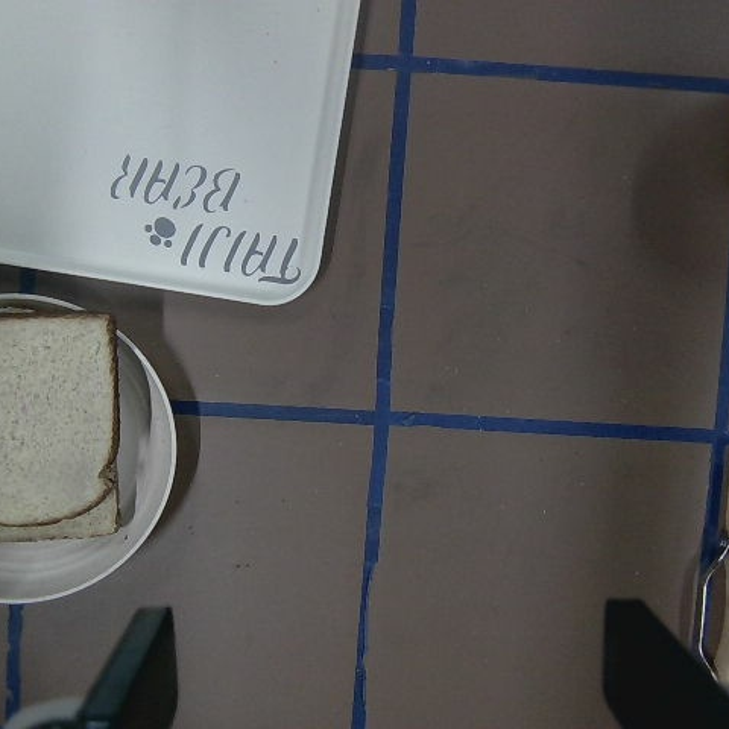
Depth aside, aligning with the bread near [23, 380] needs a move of 20.1cm to the left and 1.8cm up.
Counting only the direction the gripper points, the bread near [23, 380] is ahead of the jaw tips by 27.2cm.
